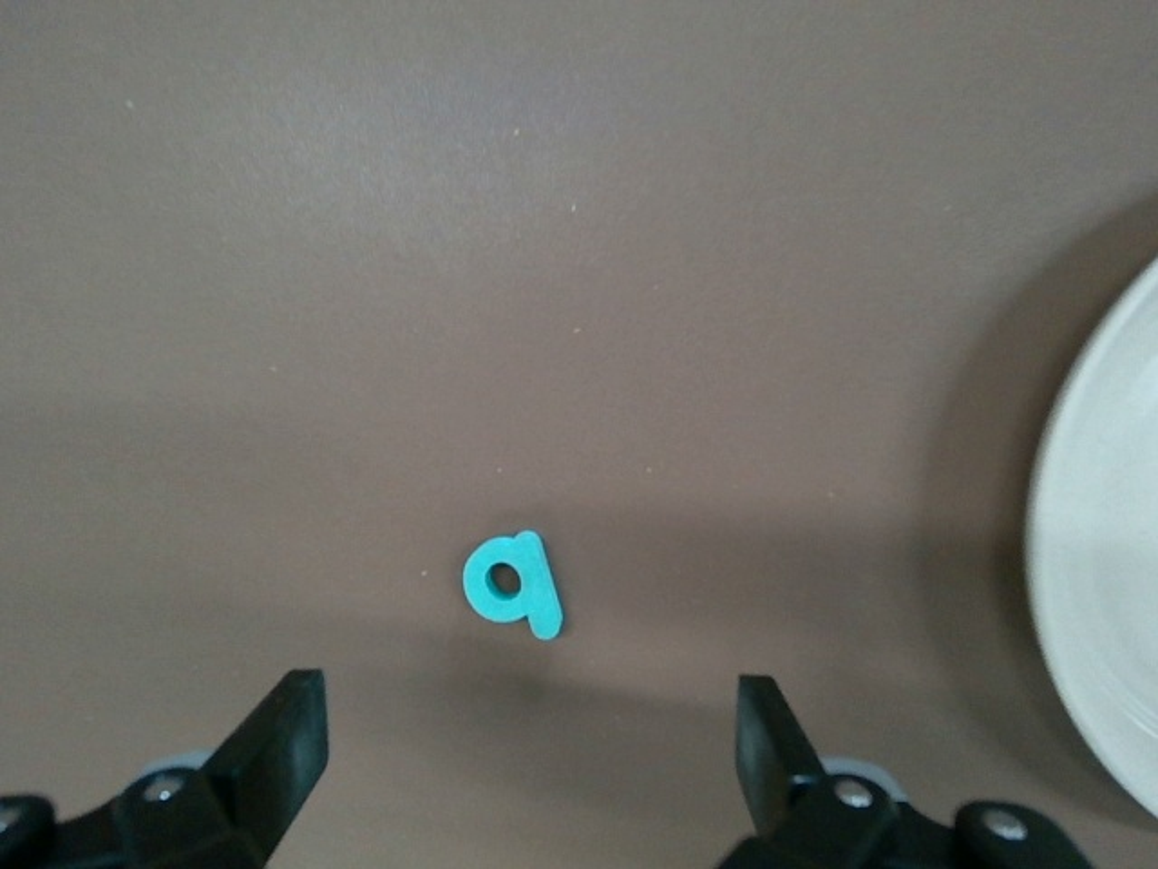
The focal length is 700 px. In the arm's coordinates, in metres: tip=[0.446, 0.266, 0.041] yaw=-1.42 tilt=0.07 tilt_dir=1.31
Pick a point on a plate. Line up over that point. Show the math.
Plate: at (1091, 547)
Spot straight below the gripper: (554, 628)
Error right in the image ≈ 0.148 m
Error up in the image ≈ 0.025 m
Image right, in the arm's axes = (cos(yaw), sin(yaw)) = (cos(-1.42), sin(-1.42)) = (0.150, -0.989)
Image up, in the arm's axes = (-sin(yaw), cos(yaw)) = (0.989, 0.150)
Move = error right × image right + error up × image up = 0.148 × (0.150, -0.989) + 0.025 × (0.989, 0.150) = (0.047, -0.143) m
Target = tip + move = (0.446, 0.266) + (0.047, -0.143) = (0.493, 0.123) m
Length of the move = √(0.047² + (-0.143)²) = 0.151 m
Lined up already (within 0.02 m)? 0.151 ≥ 0.02, so no
